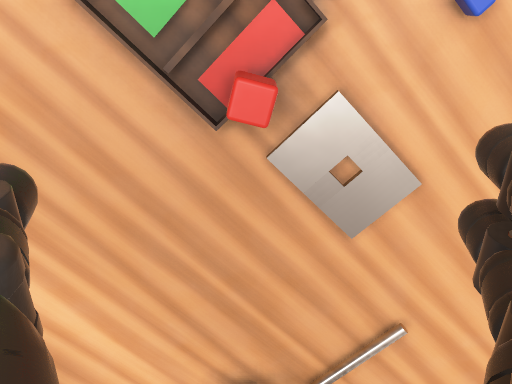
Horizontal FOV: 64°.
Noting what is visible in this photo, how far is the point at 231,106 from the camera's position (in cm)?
31.9

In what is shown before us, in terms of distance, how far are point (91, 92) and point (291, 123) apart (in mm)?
183

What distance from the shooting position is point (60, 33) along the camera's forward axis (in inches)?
13.61

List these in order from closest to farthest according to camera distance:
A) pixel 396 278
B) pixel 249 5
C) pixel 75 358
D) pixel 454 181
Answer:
pixel 249 5 < pixel 454 181 < pixel 396 278 < pixel 75 358

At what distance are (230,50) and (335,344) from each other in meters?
0.369

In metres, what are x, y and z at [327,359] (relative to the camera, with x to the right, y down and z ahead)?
(0.091, 0.212, 0.520)

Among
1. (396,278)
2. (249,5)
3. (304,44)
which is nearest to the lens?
(249,5)

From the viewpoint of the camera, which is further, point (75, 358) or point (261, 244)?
point (75, 358)

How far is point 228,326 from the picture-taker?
0.492 meters

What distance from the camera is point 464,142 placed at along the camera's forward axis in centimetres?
39.8

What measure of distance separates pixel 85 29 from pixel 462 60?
32.8 centimetres

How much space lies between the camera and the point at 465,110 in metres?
0.384

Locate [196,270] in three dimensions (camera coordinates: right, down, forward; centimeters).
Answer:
(-6.6, 8.7, 45.5)

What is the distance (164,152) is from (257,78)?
0.408ft

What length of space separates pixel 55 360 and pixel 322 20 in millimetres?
493

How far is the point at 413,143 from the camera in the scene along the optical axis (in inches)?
15.61

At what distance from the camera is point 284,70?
36.4 cm

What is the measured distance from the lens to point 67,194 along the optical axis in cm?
41.1

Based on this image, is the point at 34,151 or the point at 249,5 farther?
the point at 34,151

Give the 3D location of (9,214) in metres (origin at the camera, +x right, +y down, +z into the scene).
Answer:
(-0.071, 0.007, 0.119)

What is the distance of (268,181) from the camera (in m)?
0.410

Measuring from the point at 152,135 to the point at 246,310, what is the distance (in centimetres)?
23.1

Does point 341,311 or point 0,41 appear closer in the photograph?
point 0,41
